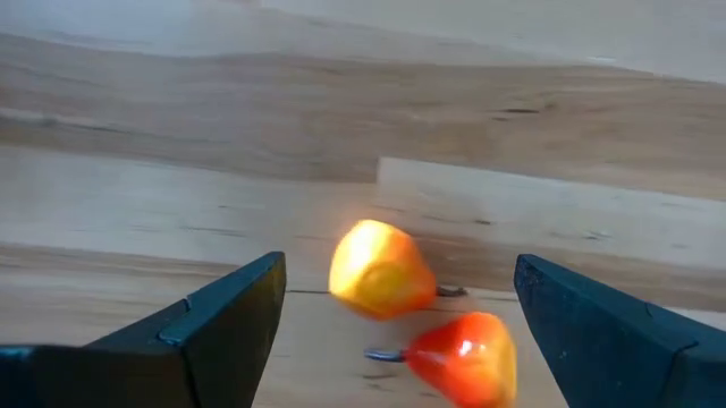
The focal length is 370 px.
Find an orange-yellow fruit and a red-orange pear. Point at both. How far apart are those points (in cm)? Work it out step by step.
Orange-yellow fruit: pixel (380, 270), depth ≈ 10.3 cm
Red-orange pear: pixel (465, 359), depth ≈ 11.1 cm
Offset in the image plane ≈ 3.9 cm
Depth offset = 11.1 - 10.3 = 0.8 cm
Total distance = √(offset in the image plane² + depth offset²) = √(3.9² + 0.8²) = 4.0 cm
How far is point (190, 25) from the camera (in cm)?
11.9
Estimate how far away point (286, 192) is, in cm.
12.6
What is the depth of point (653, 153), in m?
0.136
